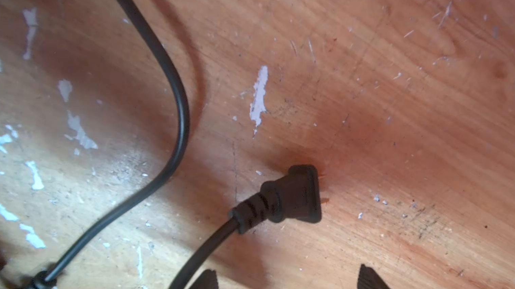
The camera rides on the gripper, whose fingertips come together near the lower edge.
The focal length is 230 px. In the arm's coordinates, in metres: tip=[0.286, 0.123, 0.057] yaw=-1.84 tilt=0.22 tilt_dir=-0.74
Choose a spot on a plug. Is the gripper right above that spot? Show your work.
Plug: at (288, 198)
Where the gripper would land: (282, 218)
Offset right in the picture ~ 0.002 m
Offset up in the picture ~ 0.024 m
Picture right, in the arm's axes = (cos(yaw), sin(yaw)) = (cos(-1.84), sin(-1.84)) = (-0.266, -0.964)
Picture up, in the arm's axes = (-sin(yaw), cos(yaw)) = (0.964, -0.266)
Move = offset right * picture right + offset up * picture up = 0.002 * (-0.266, -0.964) + 0.024 * (0.964, -0.266) = (0.023, -0.008) m
Goal = tip + move = (0.286, 0.123) + (0.023, -0.008) = (0.309, 0.115) m
Distance to move = sqrt(0.023**2 + (-0.008)**2) = 0.024 m
Lined up (within 0.02 m)? 0.024 >= 0.02, so no
